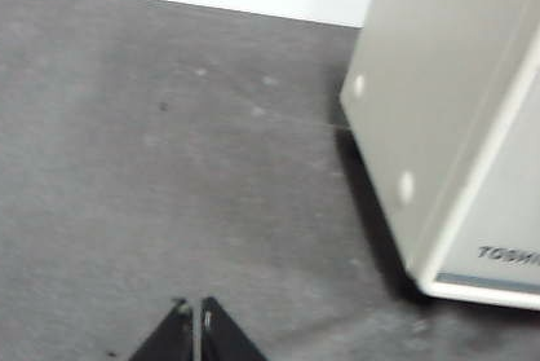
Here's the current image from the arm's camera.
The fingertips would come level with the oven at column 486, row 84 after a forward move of 0.127 metres.
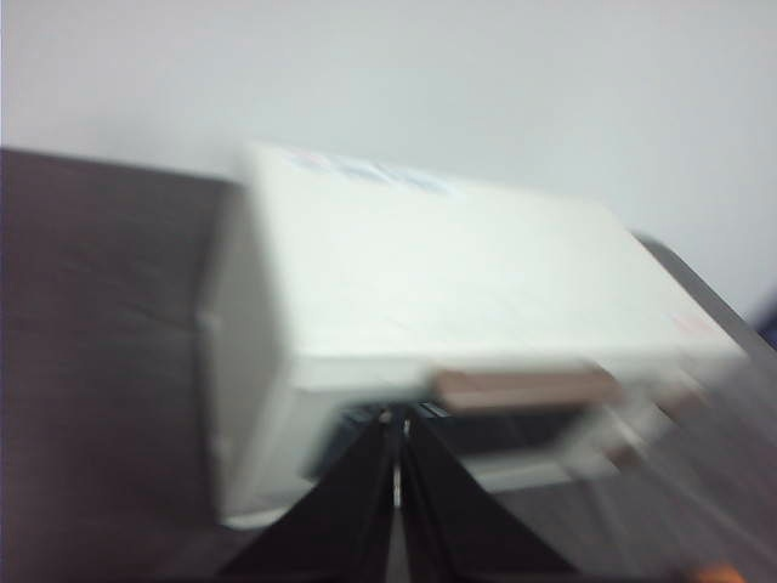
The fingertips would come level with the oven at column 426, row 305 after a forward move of 0.201 metres.
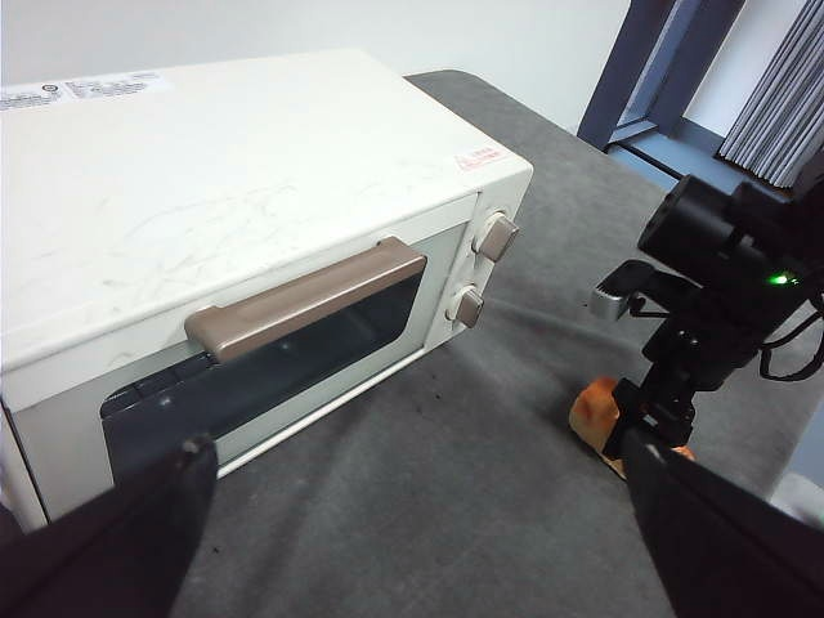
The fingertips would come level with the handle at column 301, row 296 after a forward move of 0.176 metres.
